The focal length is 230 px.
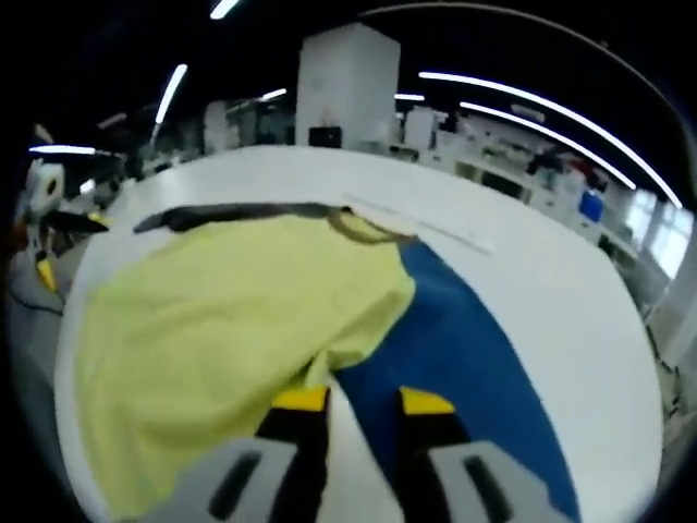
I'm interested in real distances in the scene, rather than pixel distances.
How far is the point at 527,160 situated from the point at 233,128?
6.73 metres

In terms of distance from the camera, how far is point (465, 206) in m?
0.46

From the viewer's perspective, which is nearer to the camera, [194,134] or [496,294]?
[496,294]

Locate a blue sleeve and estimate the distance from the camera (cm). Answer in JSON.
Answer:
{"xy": [462, 337], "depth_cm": 16.4}

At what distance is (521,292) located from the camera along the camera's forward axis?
0.739 feet

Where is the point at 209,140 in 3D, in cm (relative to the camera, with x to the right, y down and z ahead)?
(-339.6, -326.9, 364.6)

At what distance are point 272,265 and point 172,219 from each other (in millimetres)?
292

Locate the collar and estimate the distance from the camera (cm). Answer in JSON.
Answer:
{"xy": [354, 226], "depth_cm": 30.1}

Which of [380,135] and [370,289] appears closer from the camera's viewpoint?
[370,289]

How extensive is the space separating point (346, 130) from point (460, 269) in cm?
273.9

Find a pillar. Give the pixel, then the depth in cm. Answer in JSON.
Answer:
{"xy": [338, 87], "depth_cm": 198.3}

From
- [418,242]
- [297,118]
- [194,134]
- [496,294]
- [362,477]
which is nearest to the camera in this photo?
[362,477]

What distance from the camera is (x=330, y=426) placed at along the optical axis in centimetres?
11.0

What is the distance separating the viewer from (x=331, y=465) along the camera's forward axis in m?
0.09

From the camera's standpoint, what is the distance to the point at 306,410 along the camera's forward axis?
85 millimetres

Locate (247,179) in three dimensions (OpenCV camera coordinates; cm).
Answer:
(-30.8, -28.9, 53.8)

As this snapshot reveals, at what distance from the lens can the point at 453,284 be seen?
8.43 inches

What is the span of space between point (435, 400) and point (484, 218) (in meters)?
0.44

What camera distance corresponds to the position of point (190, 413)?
0.10 meters

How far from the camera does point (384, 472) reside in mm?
89
